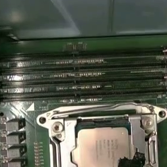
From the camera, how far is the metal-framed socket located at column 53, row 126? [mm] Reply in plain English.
From the viewpoint of this photo, the metal-framed socket located at column 53, row 126 is 187 mm away.
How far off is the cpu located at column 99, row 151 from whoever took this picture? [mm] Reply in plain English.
The camera is separated from the cpu located at column 99, row 151 by 183 mm.
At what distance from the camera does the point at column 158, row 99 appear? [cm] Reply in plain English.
The point at column 158, row 99 lies at roughly 18.5 cm from the camera.
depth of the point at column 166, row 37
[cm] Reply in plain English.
From the viewpoint of this photo, the point at column 166, row 37 is 18.1 cm away.
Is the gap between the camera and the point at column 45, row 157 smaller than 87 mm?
Nope.
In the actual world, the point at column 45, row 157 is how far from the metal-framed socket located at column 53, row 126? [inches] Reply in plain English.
Straight-line distance, the point at column 45, row 157 to the metal-framed socket located at column 53, row 126: 1.1 in.
